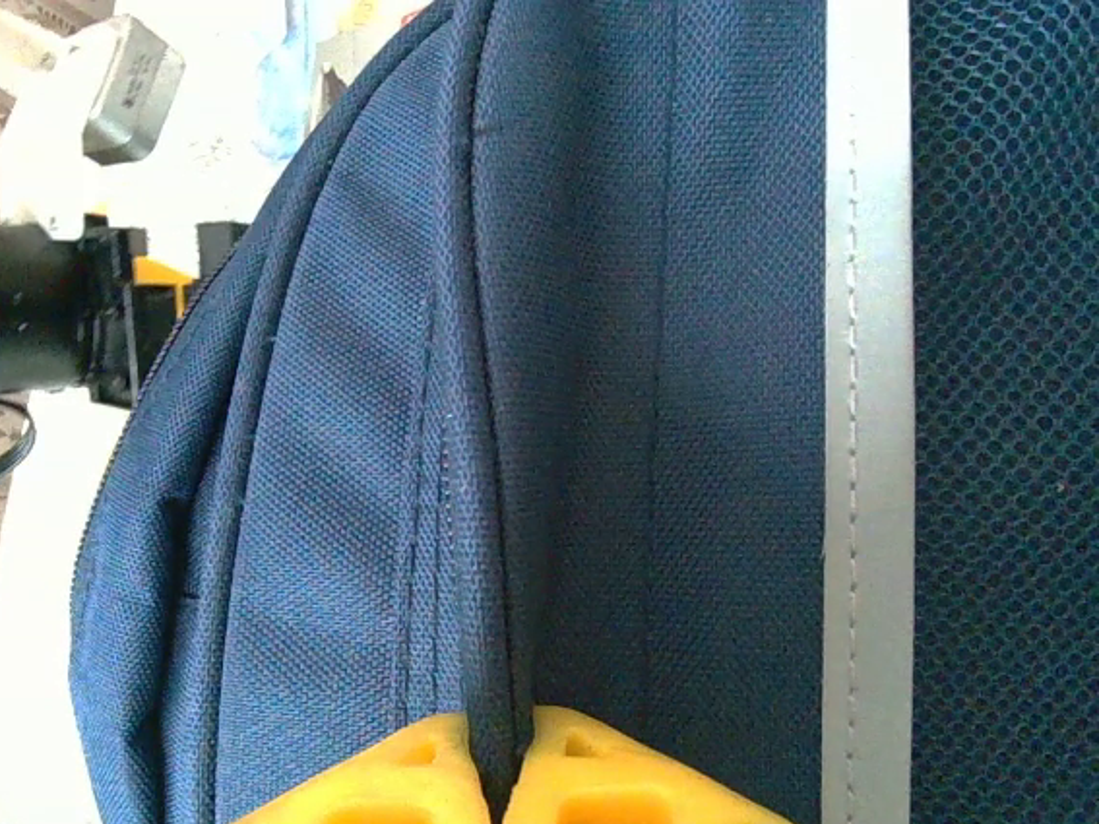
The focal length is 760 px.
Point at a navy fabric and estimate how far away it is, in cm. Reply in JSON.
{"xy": [471, 446], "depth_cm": 8.4}
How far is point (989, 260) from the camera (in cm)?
9.0
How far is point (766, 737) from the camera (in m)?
0.094
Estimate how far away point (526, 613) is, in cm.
8.5
